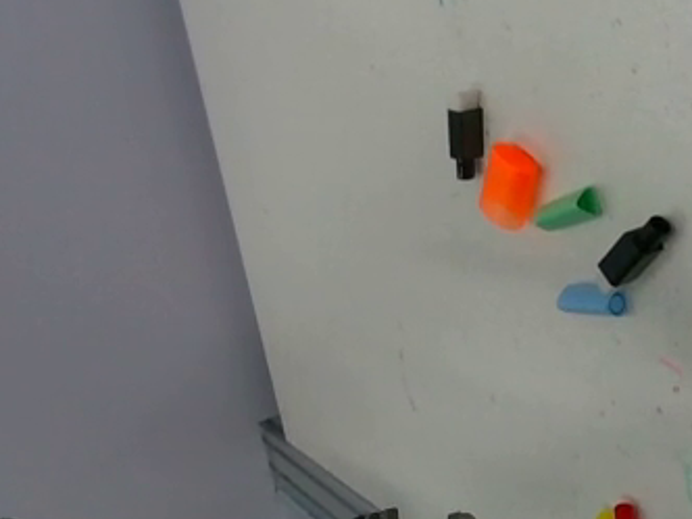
distance from camera to the spot at pixel (622,71)?
[A] 30 millimetres
[B] 301 millimetres
[C] 140 millimetres
[D] 65 millimetres
Answer:
[B] 301 millimetres
What's the camera's distance to the spot at pixel (213,215)?
[A] 768 millimetres
[B] 1648 millimetres
Answer:
[A] 768 millimetres
camera to the spot at pixel (17,46) distance pls
[A] 451 millimetres
[B] 199 millimetres
[C] 300 millimetres
[D] 678 millimetres
Answer:
[D] 678 millimetres
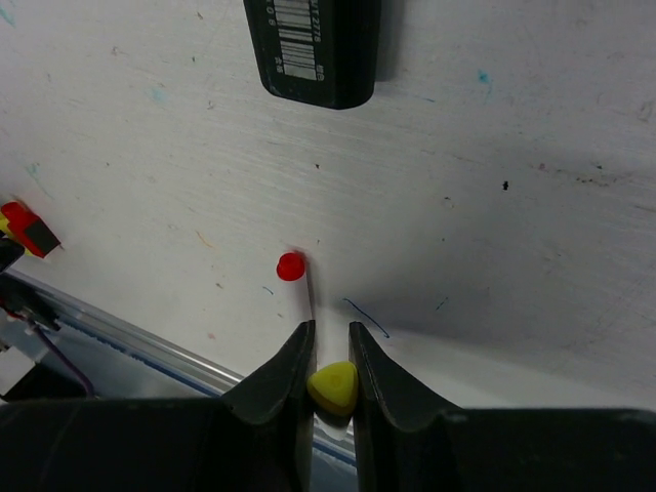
distance from camera to the spot at pixel (60,117)?
[A] 89 millimetres
[B] 141 millimetres
Answer:
[B] 141 millimetres
What's the camera's distance to the spot at pixel (378,354)?
[A] 112 millimetres
[B] 234 millimetres
[C] 1021 millimetres
[D] 489 millimetres
Answer:
[A] 112 millimetres
camera to the spot at pixel (210,114) distance pls
[A] 108 millimetres
[B] 54 millimetres
[C] 27 millimetres
[D] 13 millimetres
Answer:
[A] 108 millimetres
